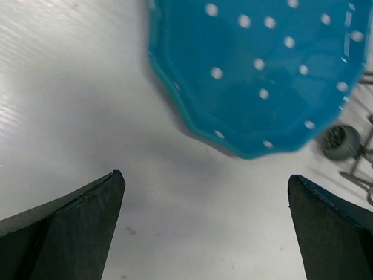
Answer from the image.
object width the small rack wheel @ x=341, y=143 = 3.5 cm
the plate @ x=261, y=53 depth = 22.0 cm
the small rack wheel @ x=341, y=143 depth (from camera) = 25.5 cm
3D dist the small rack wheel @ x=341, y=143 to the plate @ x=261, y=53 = 10.7 cm
